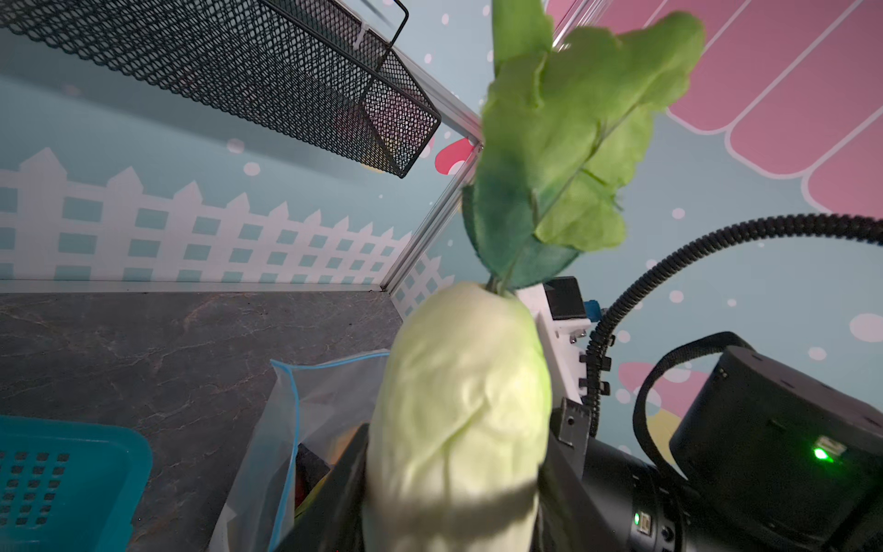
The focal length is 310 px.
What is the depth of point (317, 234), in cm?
59.3
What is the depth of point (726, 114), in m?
0.448
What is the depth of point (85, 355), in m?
0.347
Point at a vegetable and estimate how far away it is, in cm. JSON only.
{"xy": [421, 491], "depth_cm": 6.2}
